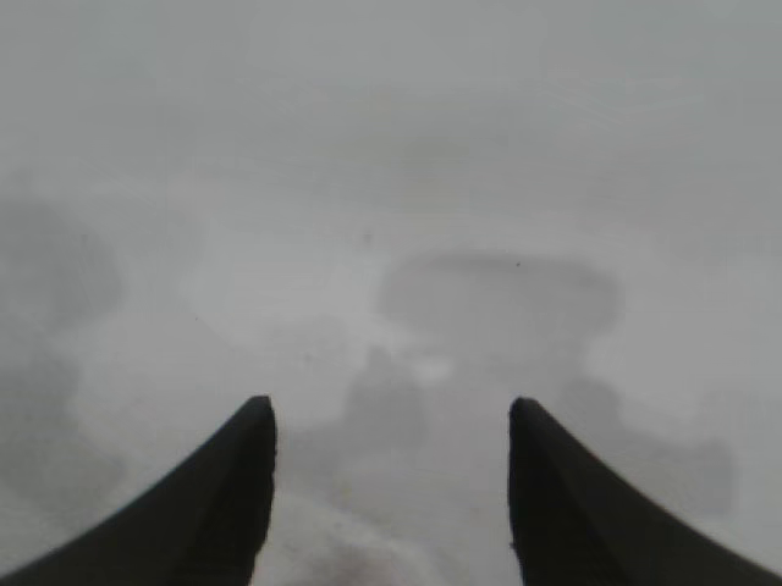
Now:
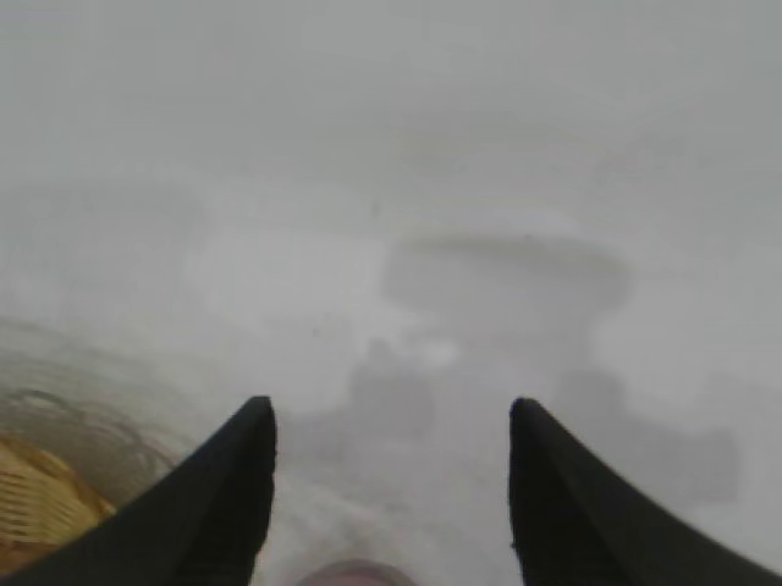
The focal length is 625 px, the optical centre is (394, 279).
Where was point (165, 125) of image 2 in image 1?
[161, 145]
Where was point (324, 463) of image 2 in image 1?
[321, 479]
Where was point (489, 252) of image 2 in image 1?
[482, 266]
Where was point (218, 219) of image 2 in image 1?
[213, 237]
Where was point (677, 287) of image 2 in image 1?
[669, 298]
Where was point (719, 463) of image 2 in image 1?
[715, 473]
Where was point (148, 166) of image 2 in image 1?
[144, 187]
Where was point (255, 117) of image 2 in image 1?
[250, 137]
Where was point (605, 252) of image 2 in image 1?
[597, 264]
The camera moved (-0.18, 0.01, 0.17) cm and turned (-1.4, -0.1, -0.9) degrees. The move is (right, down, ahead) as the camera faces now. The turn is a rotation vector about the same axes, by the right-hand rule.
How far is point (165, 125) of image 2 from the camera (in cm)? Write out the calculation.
Match in image 1: (161, 145)
Lens distortion: small
With the camera's turn undone = (161, 145) rotated by (1.4, 0.1, 0.9) degrees = (163, 125)
Disparity in x = 163 - 165 = -2 px, too small to triangulate
Depth: about 25.5 cm
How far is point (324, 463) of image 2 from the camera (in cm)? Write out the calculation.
Match in image 1: (321, 479)
Lens distortion: small
With the camera's turn undone = (321, 479) rotated by (1.4, 0.1, 0.9) degrees = (320, 461)
Disparity in x = 320 - 324 = -4 px, too small to triangulate
Depth: about 22.5 cm
